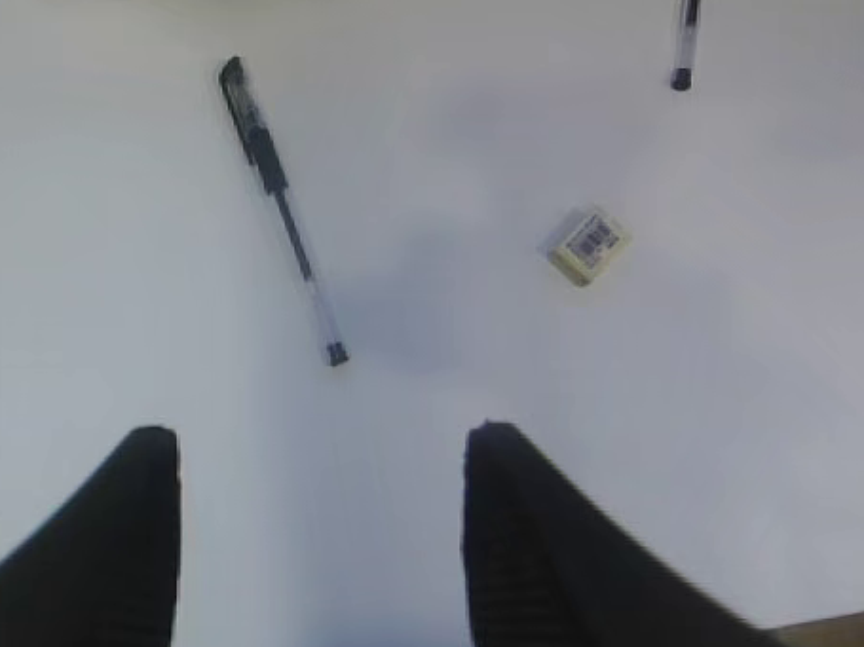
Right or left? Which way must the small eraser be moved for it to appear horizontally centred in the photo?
Left
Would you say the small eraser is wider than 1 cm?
Yes
